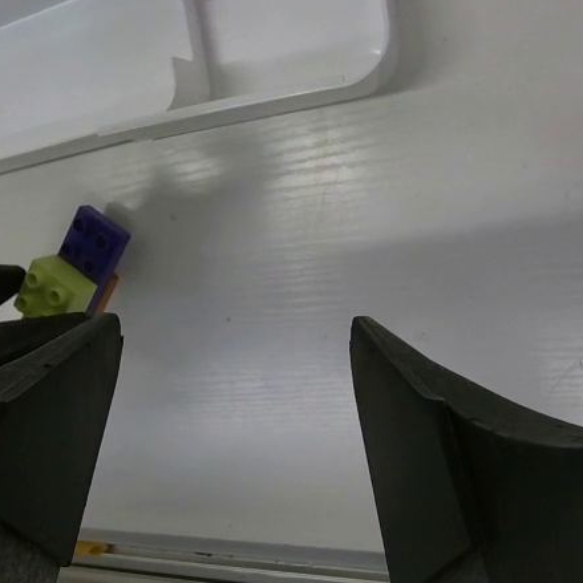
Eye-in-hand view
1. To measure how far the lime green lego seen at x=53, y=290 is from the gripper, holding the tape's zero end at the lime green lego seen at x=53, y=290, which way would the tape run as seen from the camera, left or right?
right
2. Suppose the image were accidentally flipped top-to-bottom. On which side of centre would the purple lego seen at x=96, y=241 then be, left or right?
left
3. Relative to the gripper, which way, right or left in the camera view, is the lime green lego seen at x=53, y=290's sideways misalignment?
left
